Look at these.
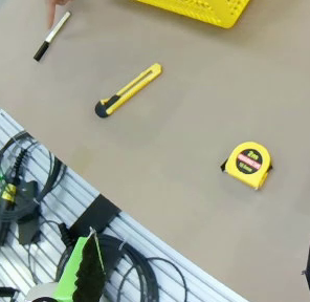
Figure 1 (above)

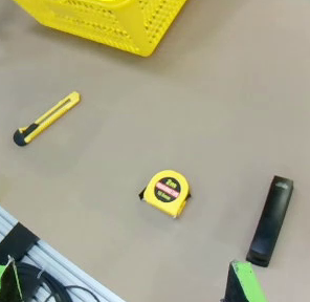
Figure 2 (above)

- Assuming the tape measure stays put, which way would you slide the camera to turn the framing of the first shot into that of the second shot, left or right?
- Right
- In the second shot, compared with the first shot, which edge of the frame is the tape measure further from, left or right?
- Right
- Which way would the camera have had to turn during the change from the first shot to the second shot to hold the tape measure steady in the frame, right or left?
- Left
